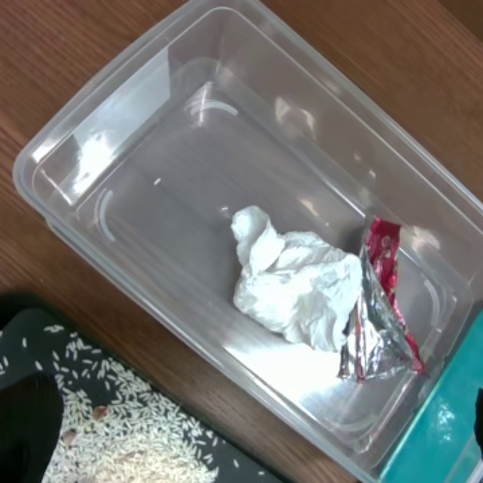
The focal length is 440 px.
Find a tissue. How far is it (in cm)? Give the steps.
Location: (301, 275)
Edge pixels: (238, 257), (350, 310)
Size in the image = √((350 - 238)² + (310 - 257)²) = 124 px
Real size ≈ 9.0 cm
Distance from the camera = focal length × real size / size in the image = 440 × 9.0 / 124 = 31.9 cm
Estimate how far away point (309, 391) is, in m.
0.342
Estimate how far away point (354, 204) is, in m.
0.377
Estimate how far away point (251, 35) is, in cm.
29.7
